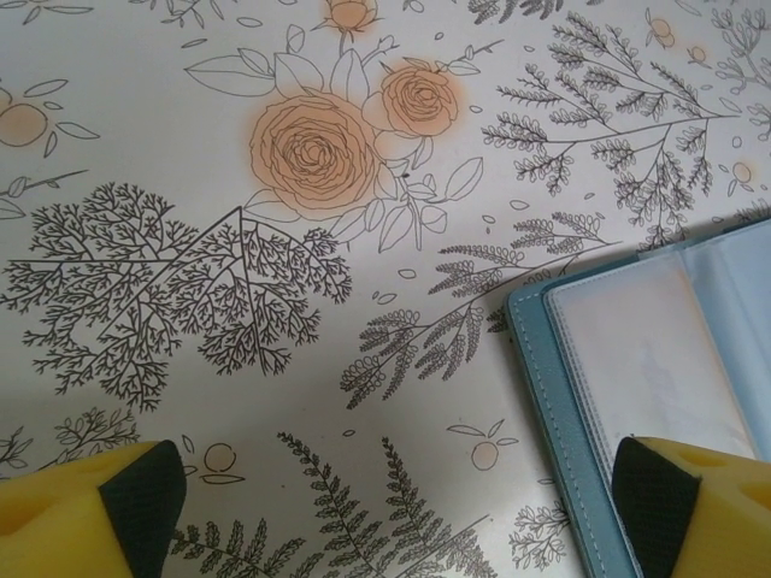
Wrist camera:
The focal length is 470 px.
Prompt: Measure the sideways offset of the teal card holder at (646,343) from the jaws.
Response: Roughly 7.9cm to the right.

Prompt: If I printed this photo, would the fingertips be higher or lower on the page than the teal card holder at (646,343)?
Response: The fingertips are lower in the photo.

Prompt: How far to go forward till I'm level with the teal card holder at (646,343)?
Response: 5.6cm in the pointing direction.

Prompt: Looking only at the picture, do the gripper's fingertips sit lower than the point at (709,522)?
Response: No.

